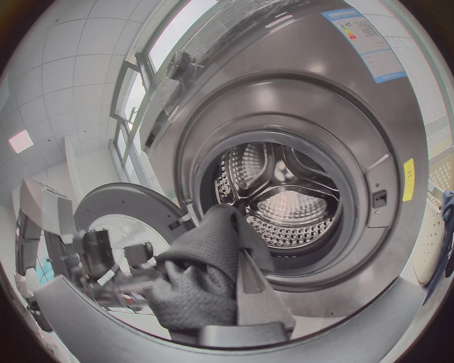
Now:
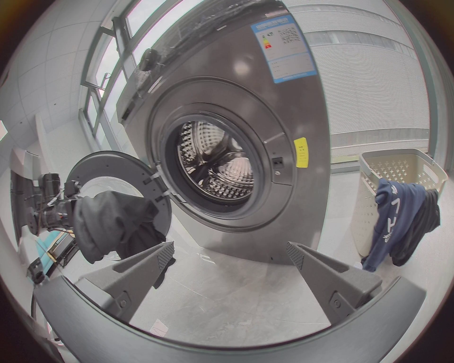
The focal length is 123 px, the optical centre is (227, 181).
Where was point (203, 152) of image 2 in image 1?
[239, 186]
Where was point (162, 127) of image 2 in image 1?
[198, 154]
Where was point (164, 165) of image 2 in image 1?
[198, 204]
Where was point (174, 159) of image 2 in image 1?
[210, 197]
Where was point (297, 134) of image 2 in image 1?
[404, 155]
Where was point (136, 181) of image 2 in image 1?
[159, 225]
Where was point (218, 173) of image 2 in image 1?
[258, 210]
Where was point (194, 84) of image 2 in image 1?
[253, 85]
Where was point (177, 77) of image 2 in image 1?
[224, 78]
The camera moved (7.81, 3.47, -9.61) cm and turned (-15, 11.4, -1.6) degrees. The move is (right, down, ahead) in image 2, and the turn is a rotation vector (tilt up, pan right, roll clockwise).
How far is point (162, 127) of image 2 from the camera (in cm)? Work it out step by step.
Same point in image 1: (198, 154)
Lens distortion: too large to triangulate
Estimated depth ≈ 29.7 cm
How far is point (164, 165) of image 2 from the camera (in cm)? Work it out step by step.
Same point in image 1: (198, 204)
Lens distortion: small
Corrected for the turn = (198, 204) rotated by (15, -11.4, 1.6) degrees = (171, 171)
Disparity in x = 171 − 164 = 7 px, too small to triangulate
Estimated depth ≈ 37.5 cm
